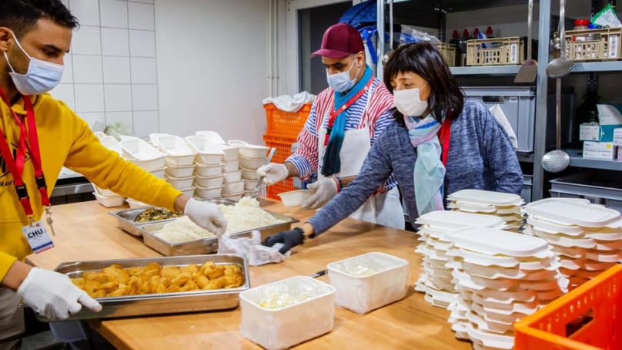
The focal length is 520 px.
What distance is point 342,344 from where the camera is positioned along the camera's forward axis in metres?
1.27

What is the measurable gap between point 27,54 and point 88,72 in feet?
9.09

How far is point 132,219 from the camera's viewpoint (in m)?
2.38

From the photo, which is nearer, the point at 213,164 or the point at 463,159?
the point at 463,159

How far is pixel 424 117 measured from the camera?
6.88 feet

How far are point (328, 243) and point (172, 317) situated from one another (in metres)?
0.80

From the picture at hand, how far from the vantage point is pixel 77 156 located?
76.3 inches

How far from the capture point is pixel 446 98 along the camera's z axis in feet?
6.70

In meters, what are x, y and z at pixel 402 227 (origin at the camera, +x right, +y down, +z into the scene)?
(0.45, 0.26, 2.54)

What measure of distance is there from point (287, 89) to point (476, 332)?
461cm

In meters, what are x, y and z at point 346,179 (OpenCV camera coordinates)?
(0.18, 0.02, 2.60)

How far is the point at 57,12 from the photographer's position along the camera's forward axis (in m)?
1.59

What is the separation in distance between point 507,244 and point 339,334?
0.48 meters

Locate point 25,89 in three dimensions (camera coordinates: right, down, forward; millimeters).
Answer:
(-899, -268, 1630)

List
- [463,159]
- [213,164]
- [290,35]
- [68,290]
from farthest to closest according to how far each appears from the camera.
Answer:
[290,35] → [213,164] → [463,159] → [68,290]

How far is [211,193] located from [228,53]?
256 centimetres

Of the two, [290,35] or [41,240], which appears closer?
[41,240]

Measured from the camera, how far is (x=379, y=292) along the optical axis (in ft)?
4.77

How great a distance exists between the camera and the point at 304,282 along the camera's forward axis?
56.2 inches

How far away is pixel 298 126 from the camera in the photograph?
439cm

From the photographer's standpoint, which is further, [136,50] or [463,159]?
[136,50]

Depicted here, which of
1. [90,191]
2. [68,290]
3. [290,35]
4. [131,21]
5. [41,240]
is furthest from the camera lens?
[290,35]

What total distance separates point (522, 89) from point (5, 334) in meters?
2.75
